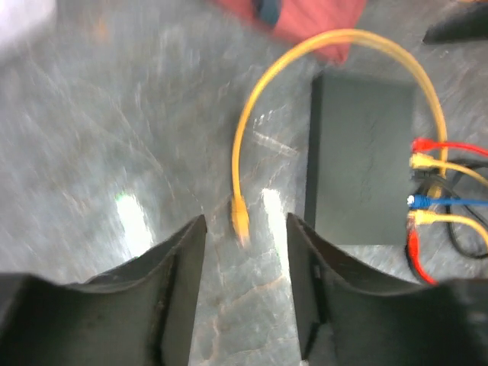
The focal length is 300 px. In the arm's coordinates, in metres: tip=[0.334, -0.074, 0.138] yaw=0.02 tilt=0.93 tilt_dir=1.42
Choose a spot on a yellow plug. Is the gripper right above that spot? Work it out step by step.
Yellow plug: pixel (239, 211)
Spot straight below the gripper: (215, 208)
Error right in the picture ≈ 0.022 m
Error up in the picture ≈ -0.002 m
Picture right, in the arm's axes = (cos(yaw), sin(yaw)) = (cos(0.02), sin(0.02)) = (1.000, 0.020)
Picture up, in the arm's axes = (-sin(yaw), cos(yaw)) = (-0.020, 1.000)
Move = error right × picture right + error up × picture up = 0.022 × (1.000, 0.020) + (-0.002) × (-0.020, 1.000) = (0.022, -0.002) m
Target = tip + move = (0.334, -0.074) + (0.022, -0.002) = (0.356, -0.076) m
Length of the move = √(0.022² + (-0.002)²) = 0.022 m
Lined up (within 0.02 m)? 0.022 ≥ 0.02, so no
